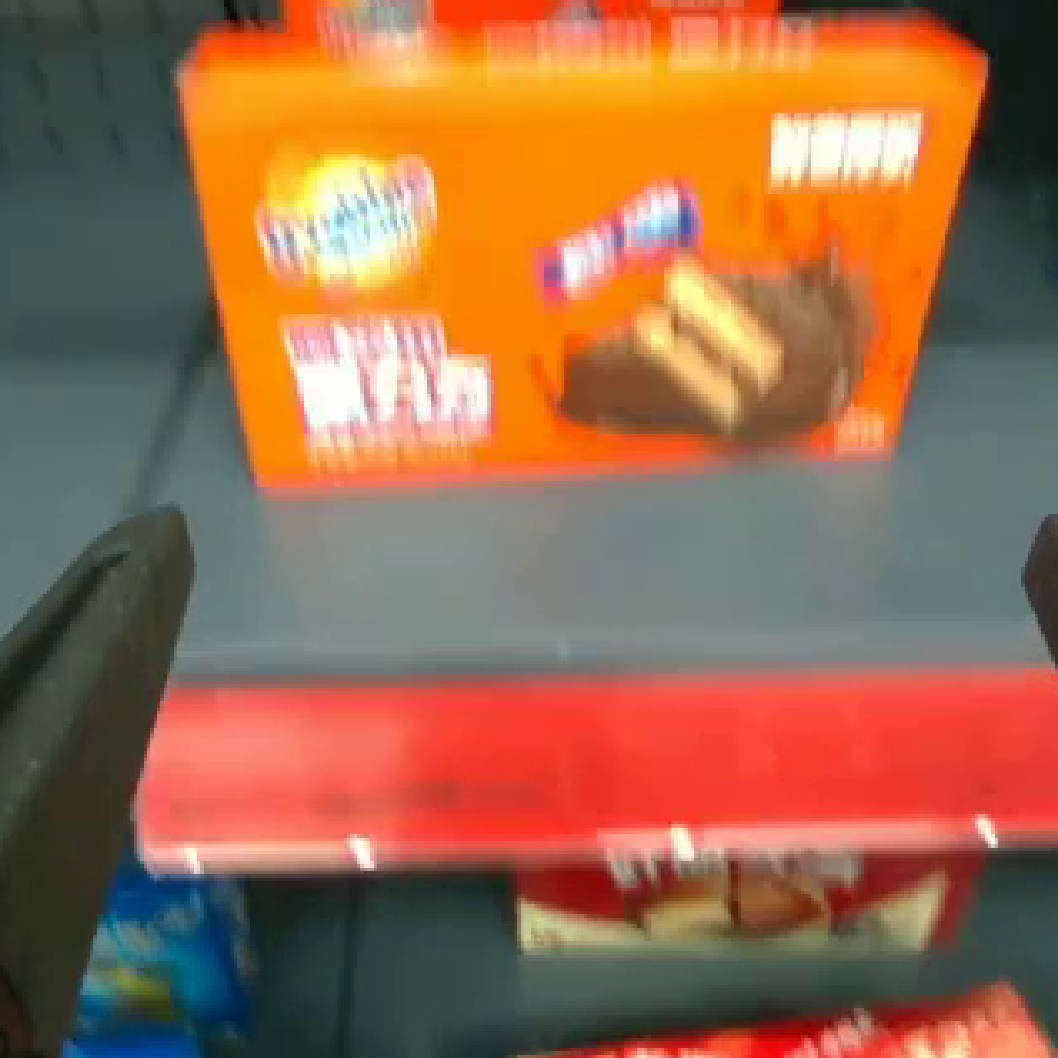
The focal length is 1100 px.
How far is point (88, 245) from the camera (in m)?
0.426
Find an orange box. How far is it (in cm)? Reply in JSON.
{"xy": [579, 231], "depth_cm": 31.1}
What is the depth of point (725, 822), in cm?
28.1
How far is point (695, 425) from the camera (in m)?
0.352
